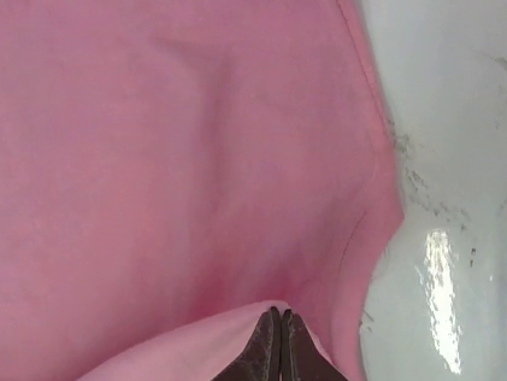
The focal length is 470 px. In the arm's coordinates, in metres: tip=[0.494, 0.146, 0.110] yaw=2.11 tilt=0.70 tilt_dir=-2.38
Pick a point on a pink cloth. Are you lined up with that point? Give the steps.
Pink cloth: at (149, 152)
Spot straight below the gripper: (317, 266)
Error right in the picture ≈ -0.086 m
Error up in the picture ≈ 0.059 m
Picture right, in the arm's axes = (cos(yaw), sin(yaw)) = (cos(2.11), sin(2.11)) = (-0.513, 0.858)
Picture up, in the arm's axes = (-sin(yaw), cos(yaw)) = (-0.858, -0.513)
Move = error right × picture right + error up × picture up = -0.086 × (-0.513, 0.858) + 0.059 × (-0.858, -0.513) = (-0.007, -0.104) m
Goal = tip + move = (0.494, 0.146) + (-0.007, -0.104) = (0.487, 0.042) m
Length of the move = √((-0.007)² + (-0.104)²) = 0.104 m
Lined up (within 0.02 m)? 0.104 ≥ 0.02, so no
